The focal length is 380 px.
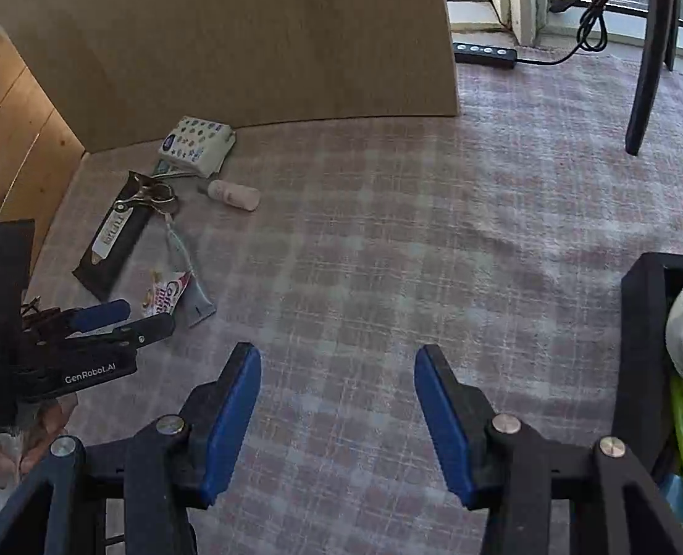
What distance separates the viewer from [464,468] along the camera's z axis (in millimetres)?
69

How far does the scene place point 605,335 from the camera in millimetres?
198

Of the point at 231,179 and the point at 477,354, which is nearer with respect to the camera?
the point at 477,354

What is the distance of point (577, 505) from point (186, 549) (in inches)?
3.14

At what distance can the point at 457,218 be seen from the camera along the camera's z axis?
260mm

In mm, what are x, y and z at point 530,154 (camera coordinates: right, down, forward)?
(147, -93, 258)

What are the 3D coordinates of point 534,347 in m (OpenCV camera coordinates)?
(0.120, 0.045, 0.213)

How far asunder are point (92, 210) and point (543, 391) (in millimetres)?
524

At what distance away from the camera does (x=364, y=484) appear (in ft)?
0.707

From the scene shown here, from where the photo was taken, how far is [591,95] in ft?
0.836

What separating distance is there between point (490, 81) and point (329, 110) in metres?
0.152

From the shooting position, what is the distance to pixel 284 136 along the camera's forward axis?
0.343 m

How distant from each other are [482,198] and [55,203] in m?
0.584

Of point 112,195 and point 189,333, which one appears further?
point 112,195

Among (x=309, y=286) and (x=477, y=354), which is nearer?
(x=477, y=354)

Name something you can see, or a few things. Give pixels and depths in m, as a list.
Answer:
- black bin (637, 336): 0.167 m

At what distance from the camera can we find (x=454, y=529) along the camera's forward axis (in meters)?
0.187

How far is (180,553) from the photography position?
0.044 m
